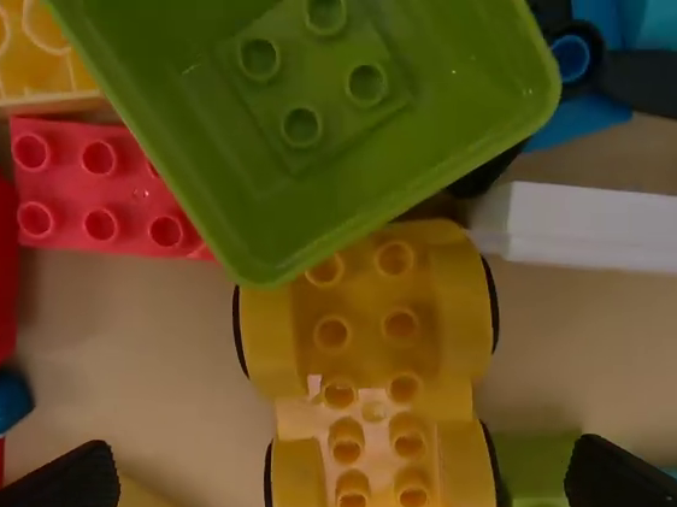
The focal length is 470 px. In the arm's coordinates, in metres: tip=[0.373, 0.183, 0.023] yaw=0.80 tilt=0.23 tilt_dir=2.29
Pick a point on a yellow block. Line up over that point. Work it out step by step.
Yellow block: at (368, 352)
Going straight down, the gripper lands at: (342, 411)
Gap right in the image ≈ 0.007 m
Gap up in the image ≈ 0.016 m
Image right, in the arm's axes = (cos(yaw), sin(yaw)) = (cos(0.80), sin(0.80)) = (0.697, 0.717)
Image up, in the arm's axes = (-sin(yaw), cos(yaw)) = (-0.717, 0.697)
Move = gap right × image right + gap up × image up = 0.007 × (0.697, 0.717) + 0.016 × (-0.717, 0.697) = (-0.007, 0.016) m
Target = tip + move = (0.373, 0.183) + (-0.007, 0.016) = (0.366, 0.199) m
Distance to move = √((-0.007)² + 0.016²) = 0.017 m
Lined up already (within 0.02 m)? 0.017 < 0.02, so yes
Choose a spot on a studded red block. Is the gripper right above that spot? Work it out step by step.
Studded red block: at (92, 192)
Going straight down, the gripper lands at: (342, 411)
Gap right in the image ≈ -0.062 m
Gap up in the image ≈ 0.054 m
Image right, in the arm's axes = (cos(yaw), sin(yaw)) = (cos(0.80), sin(0.80)) = (0.697, 0.717)
Image up, in the arm's axes = (-sin(yaw), cos(yaw)) = (-0.717, 0.697)
Move = gap right × image right + gap up × image up = -0.062 × (0.697, 0.717) + 0.054 × (-0.717, 0.697) = (-0.082, -0.007) m
Target = tip + move = (0.373, 0.183) + (-0.082, -0.007) = (0.291, 0.176) m
Distance to move = √((-0.082)² + (-0.007)²) = 0.082 m
Lined up (within 0.02 m)? 0.082 ≥ 0.02, so no
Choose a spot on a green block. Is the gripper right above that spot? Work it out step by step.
Green block: at (298, 121)
Going straight down, the gripper lands at: (342, 411)
Gap right in the image ≈ -0.008 m
Gap up in the image ≈ 0.069 m
Image right, in the arm's axes = (cos(yaw), sin(yaw)) = (cos(0.80), sin(0.80)) = (0.697, 0.717)
Image up, in the arm's axes = (-sin(yaw), cos(yaw)) = (-0.717, 0.697)
Move = gap right × image right + gap up × image up = -0.008 × (0.697, 0.717) + 0.069 × (-0.717, 0.697) = (-0.055, 0.042) m
Target = tip + move = (0.373, 0.183) + (-0.055, 0.042) = (0.318, 0.225) m
Distance to move = √((-0.055)² + 0.042²) = 0.069 m
Lined up (within 0.02 m)? 0.069 ≥ 0.02, so no
